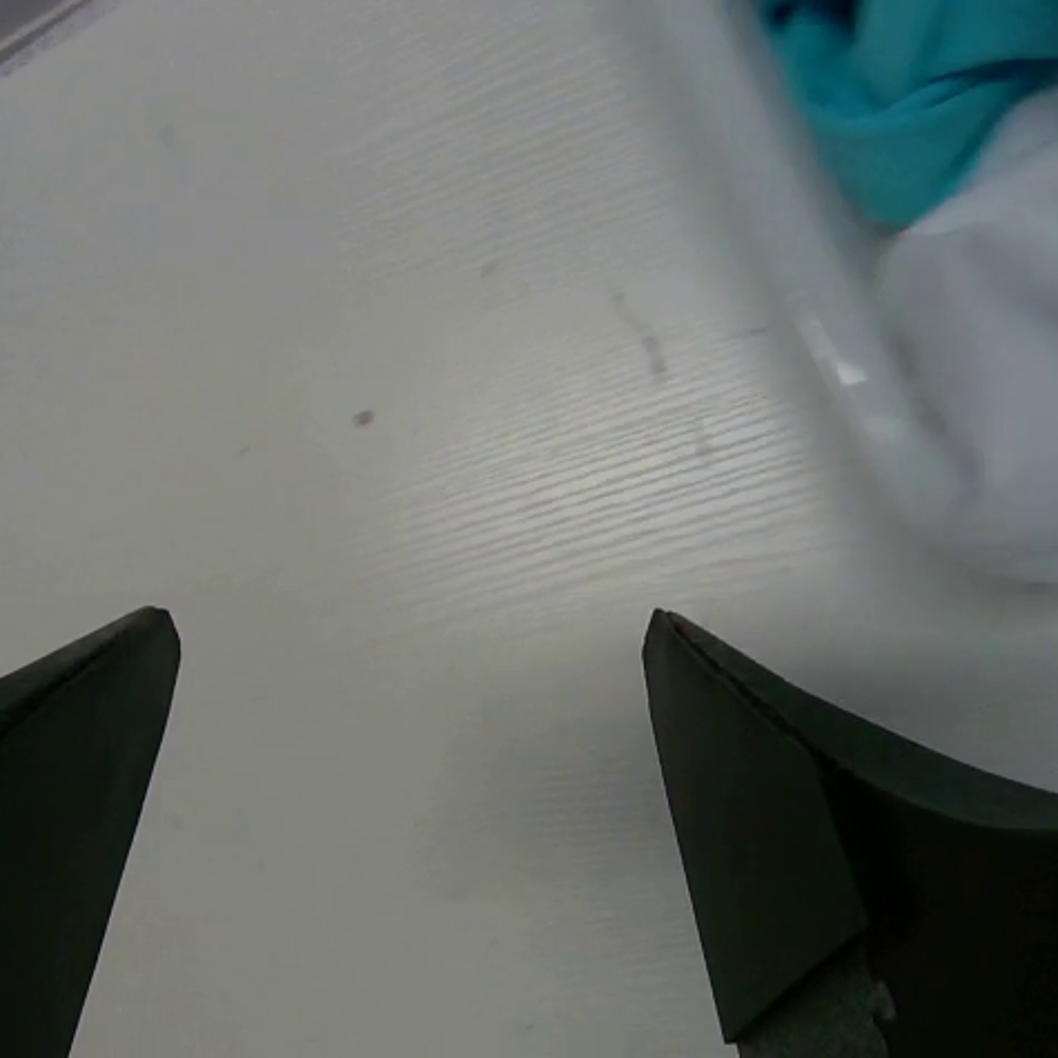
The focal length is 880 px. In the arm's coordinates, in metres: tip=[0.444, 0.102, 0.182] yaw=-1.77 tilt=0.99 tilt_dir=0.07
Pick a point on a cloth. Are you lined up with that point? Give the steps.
Cloth: pixel (1016, 295)
Where the gripper would land if it went straight down: (609, 607)
Error right in the picture ~ 0.116 m
Error up in the picture ~ 0.083 m
Picture right, in the arm's axes = (cos(yaw), sin(yaw)) = (cos(-1.77), sin(-1.77)) = (-0.198, -0.980)
Picture up, in the arm's axes = (-sin(yaw), cos(yaw)) = (0.980, -0.198)
Move = error right * picture right + error up * picture up = 0.116 * (-0.198, -0.980) + 0.083 * (0.980, -0.198) = (0.058, -0.130) m
Goal = tip + move = (0.444, 0.102) + (0.058, -0.130) = (0.502, -0.028) m
Distance to move = sqrt(0.058**2 + (-0.130)**2) = 0.142 m
Lined up (within 0.02 m)? 0.142 >= 0.02, so no
